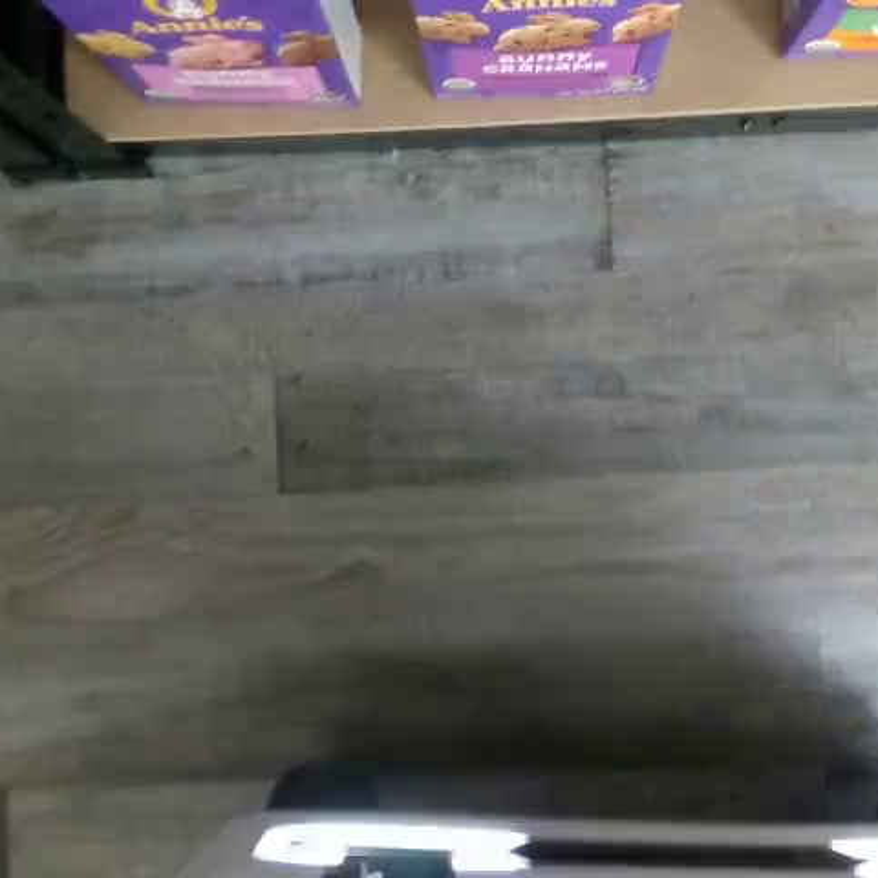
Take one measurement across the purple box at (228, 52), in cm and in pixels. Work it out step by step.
Actual size ≈ 14.9 cm
Edges: (94, 52), (359, 52)
Apparent size = 359 - 94 = 265 px
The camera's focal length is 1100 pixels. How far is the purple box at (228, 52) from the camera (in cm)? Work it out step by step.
Distance from the camera = focal length * actual size / apparent size = 1100 * 14.9 / 265 = 61.8 cm
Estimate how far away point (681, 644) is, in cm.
75.2
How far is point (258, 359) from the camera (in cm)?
77.7
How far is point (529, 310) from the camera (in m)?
0.765
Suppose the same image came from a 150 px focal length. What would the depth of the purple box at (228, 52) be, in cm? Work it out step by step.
Distance from the camera = focal length * actual size / apparent size = 150 * 14.9 / 265 = 8.4 cm
